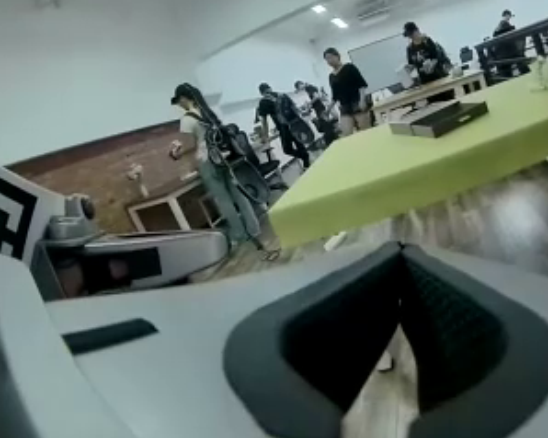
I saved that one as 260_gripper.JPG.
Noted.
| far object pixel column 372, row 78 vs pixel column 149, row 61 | pixel column 372, row 78 |
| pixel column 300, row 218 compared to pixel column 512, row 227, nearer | pixel column 300, row 218 |
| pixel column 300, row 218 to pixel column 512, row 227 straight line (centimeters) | 118.0 |
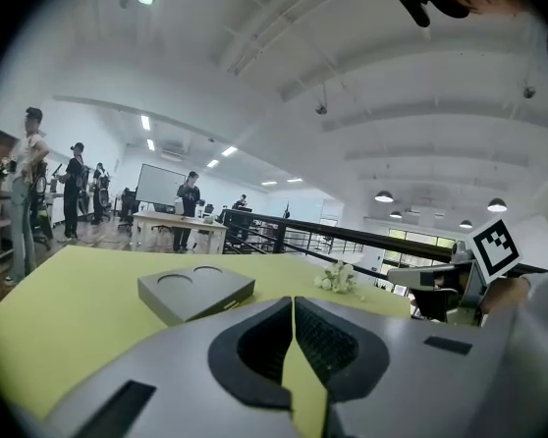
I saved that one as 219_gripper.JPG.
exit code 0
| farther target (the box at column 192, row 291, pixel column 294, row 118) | pixel column 294, row 118 |
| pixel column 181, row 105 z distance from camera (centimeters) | 177.5 |
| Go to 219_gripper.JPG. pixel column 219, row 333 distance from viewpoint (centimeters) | 6.0 |
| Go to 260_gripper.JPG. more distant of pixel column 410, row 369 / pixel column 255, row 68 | pixel column 255, row 68 |
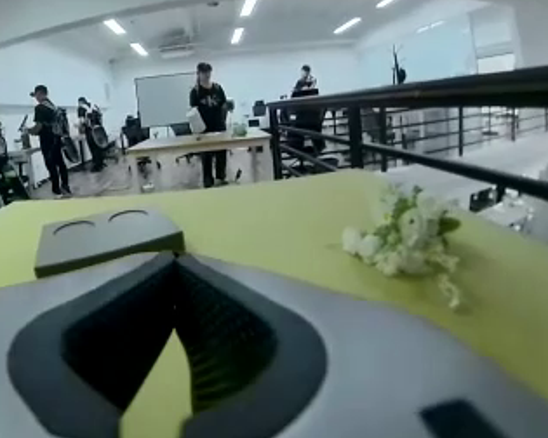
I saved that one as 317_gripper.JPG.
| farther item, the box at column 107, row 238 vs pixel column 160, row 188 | pixel column 160, row 188 |
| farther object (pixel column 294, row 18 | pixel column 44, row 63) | pixel column 294, row 18 |
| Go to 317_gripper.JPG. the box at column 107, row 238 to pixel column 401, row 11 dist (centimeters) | 604.1 |
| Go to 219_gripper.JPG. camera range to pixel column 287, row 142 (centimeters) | 303.9 |
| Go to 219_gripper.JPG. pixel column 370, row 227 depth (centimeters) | 551.8 |
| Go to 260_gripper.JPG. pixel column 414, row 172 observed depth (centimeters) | 58.9 |
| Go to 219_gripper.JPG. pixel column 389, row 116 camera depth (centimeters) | 218.1 |
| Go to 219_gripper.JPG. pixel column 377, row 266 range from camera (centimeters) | 596.3 |
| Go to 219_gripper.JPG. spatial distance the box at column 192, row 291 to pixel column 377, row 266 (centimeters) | 796.7 |
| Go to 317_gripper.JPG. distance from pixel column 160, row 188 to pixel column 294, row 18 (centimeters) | 432.1 |
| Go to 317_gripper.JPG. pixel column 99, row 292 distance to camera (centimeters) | 6.7 |
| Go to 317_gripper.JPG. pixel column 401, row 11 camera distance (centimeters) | 415.4 |
